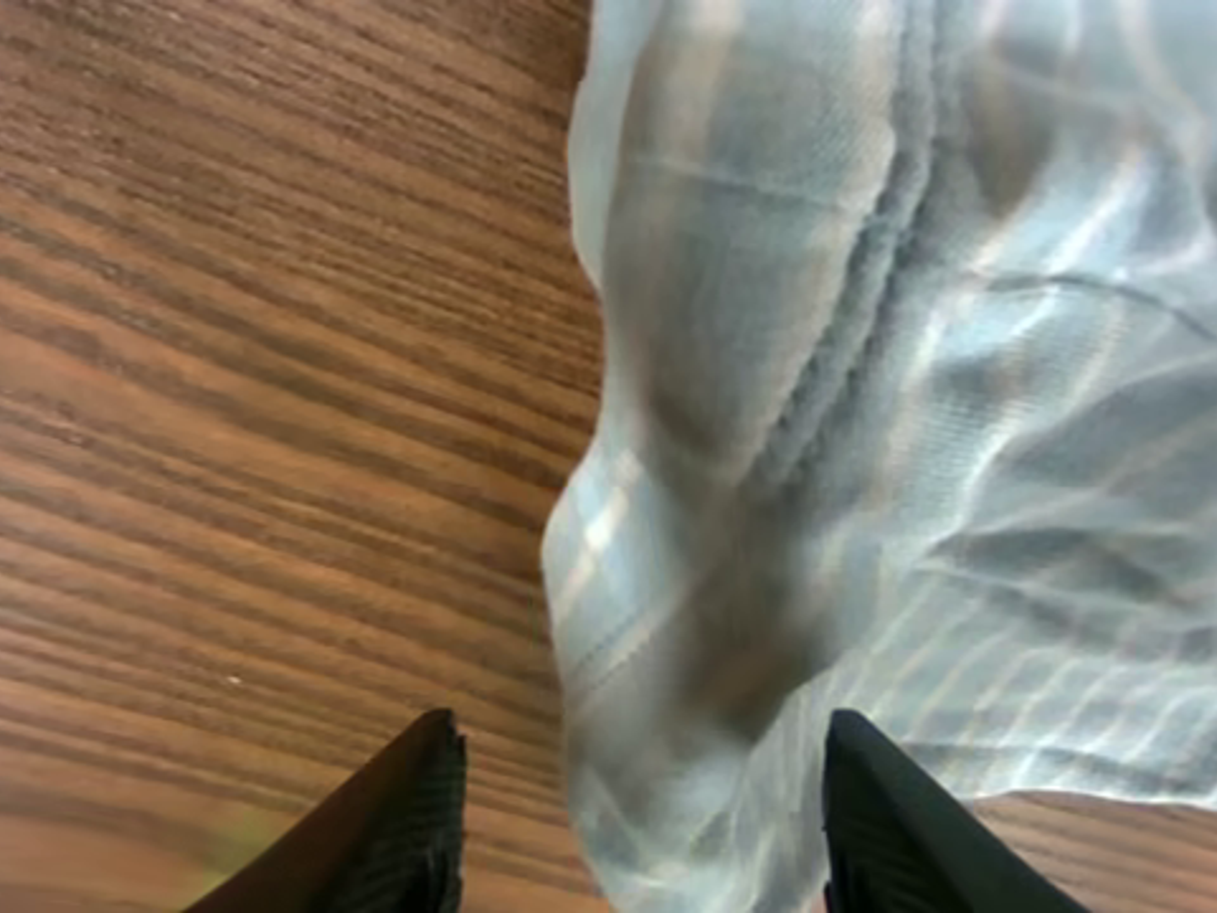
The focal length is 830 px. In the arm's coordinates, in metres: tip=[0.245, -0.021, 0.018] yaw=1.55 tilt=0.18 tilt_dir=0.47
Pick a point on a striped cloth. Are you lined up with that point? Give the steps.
Striped cloth: at (1012, 493)
Spot straight below the gripper: (627, 569)
Gap right in the picture ≈ 0.054 m
Gap up in the picture ≈ 0.013 m
Picture right, in the arm's axes = (cos(yaw), sin(yaw)) = (cos(1.55), sin(1.55)) = (0.021, 1.000)
Picture up, in the arm's axes = (-sin(yaw), cos(yaw)) = (-1.000, 0.021)
Move = gap right × picture right + gap up × picture up = 0.054 × (0.021, 1.000) + 0.013 × (-1.000, 0.021) = (-0.012, 0.054) m
Goal = tip + move = (0.245, -0.021) + (-0.012, 0.054) = (0.233, 0.033) m
Distance to move = √((-0.012)² + 0.054²) = 0.055 m
Lined up (within 0.02 m)? 0.055 ≥ 0.02, so no
